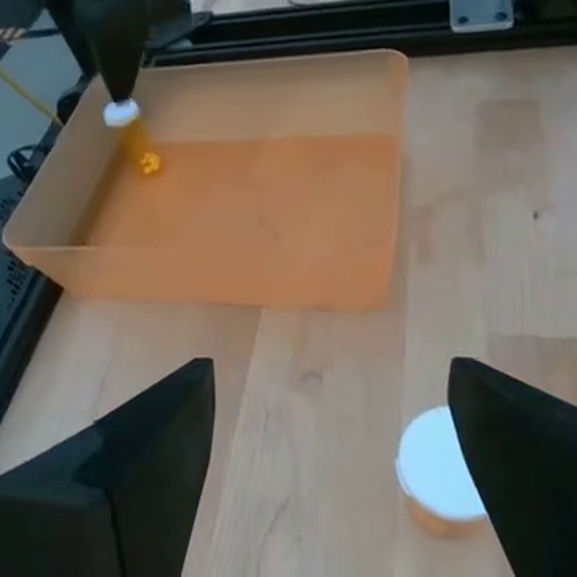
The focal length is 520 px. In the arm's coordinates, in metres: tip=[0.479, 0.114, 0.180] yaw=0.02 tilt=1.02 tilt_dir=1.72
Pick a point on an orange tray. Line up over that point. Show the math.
Orange tray: pixel (257, 226)
Spot straight below the gripper: (383, 558)
Error right in the image: about -0.068 m
Error up in the image: about 0.223 m
Image right, in the arm's axes = (cos(yaw), sin(yaw)) = (cos(0.02), sin(0.02)) = (1.000, 0.020)
Image up, in the arm's axes = (-sin(yaw), cos(yaw)) = (-0.020, 1.000)
Move = error right * image right + error up * image up = -0.068 * (1.000, 0.020) + 0.223 * (-0.020, 1.000) = (-0.072, 0.222) m
Target = tip + move = (0.479, 0.114) + (-0.072, 0.222) = (0.407, 0.336) m
Length of the move = sqrt((-0.072)^2 + 0.222^2) = 0.233 m
Lined up to begin with (within 0.02 m)? 0.233 >= 0.02, so no
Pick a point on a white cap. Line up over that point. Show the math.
White cap: pixel (435, 478)
Spot straight below the gripper: (383, 558)
Error right in the image: about 0.025 m
Error up in the image: about 0.015 m
Image right, in the arm's axes = (cos(yaw), sin(yaw)) = (cos(0.02), sin(0.02)) = (1.000, 0.020)
Image up, in the arm's axes = (-sin(yaw), cos(yaw)) = (-0.020, 1.000)
Move = error right * image right + error up * image up = 0.025 * (1.000, 0.020) + 0.015 * (-0.020, 1.000) = (0.025, 0.015) m
Target = tip + move = (0.479, 0.114) + (0.025, 0.015) = (0.504, 0.129) m
Length of the move = sqrt(0.025^2 + 0.015^2) = 0.029 m
Lined up to begin with (within 0.02 m)? 0.029 >= 0.02, so no
